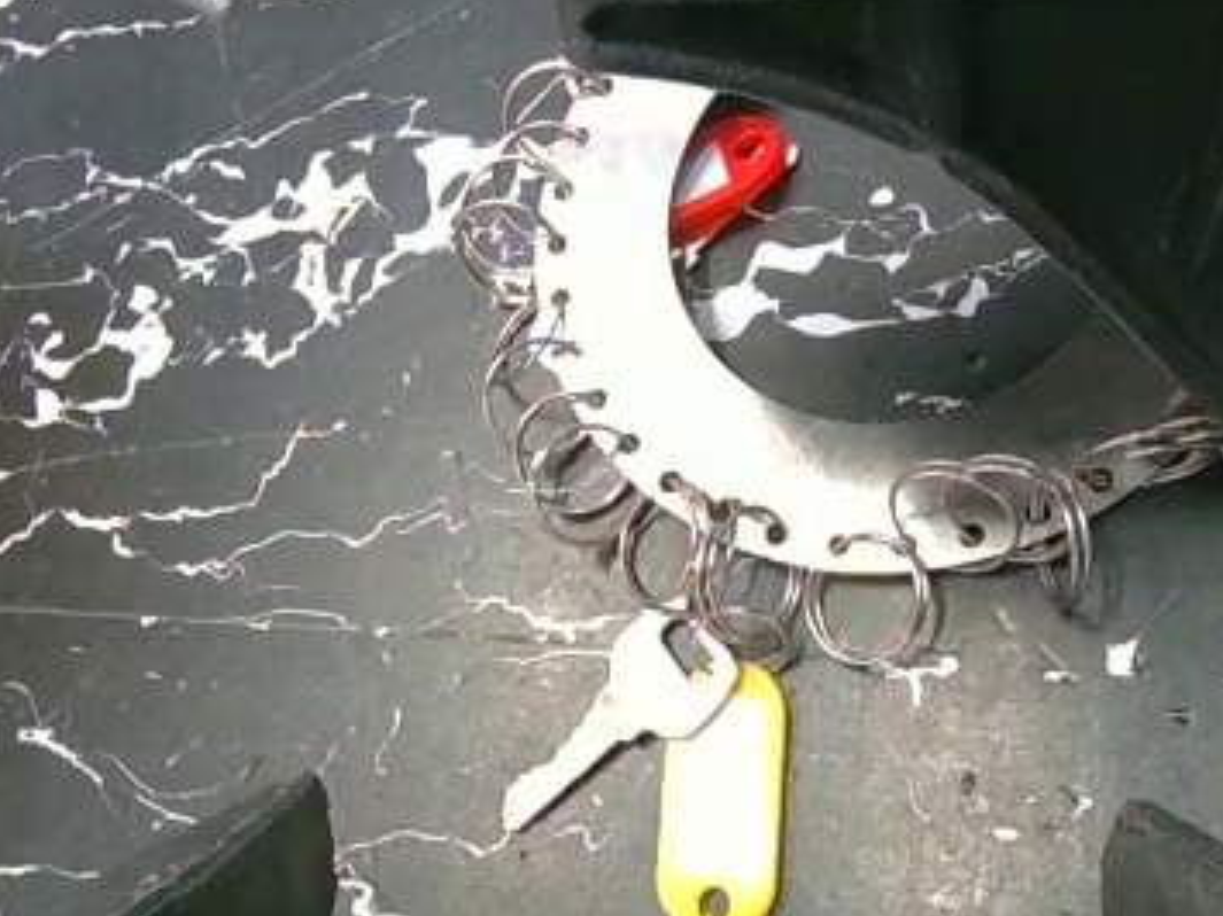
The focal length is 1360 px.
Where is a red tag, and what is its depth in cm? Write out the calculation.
Position in the image: (732, 170)
Edge pixels: (669, 218), (779, 124)
Span in the image = sqrt((779 - 669)^2 + (218 - 124)^2) = 145 px
Physical span: about 2.8 cm
Distance = focal length * physical span / span in the image = 1360 * 2.8 / 145 = 26.3 cm
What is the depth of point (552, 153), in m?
0.278
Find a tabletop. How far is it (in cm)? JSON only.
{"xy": [53, 439], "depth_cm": 31.1}
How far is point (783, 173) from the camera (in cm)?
25.9
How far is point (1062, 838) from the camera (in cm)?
21.5
